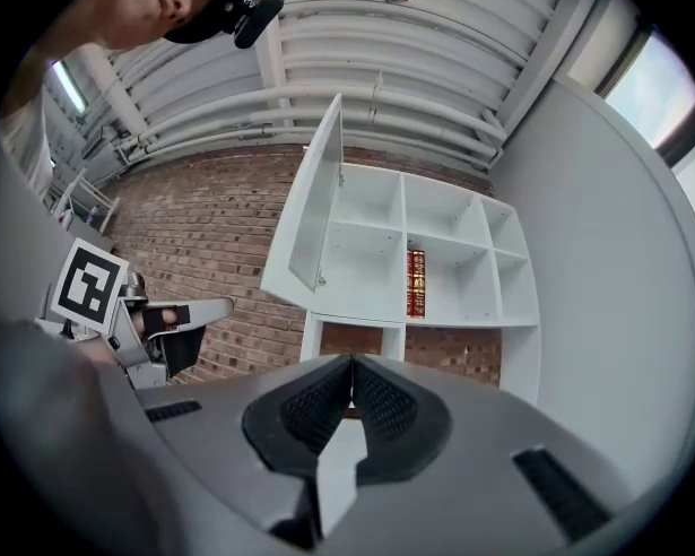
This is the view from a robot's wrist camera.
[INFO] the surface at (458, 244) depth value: 60.2 centimetres.
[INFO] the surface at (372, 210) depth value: 87.1 centimetres.
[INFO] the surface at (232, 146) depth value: 116.5 centimetres.
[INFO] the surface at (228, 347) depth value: 71.5 centimetres.
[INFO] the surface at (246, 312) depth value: 76.8 centimetres.
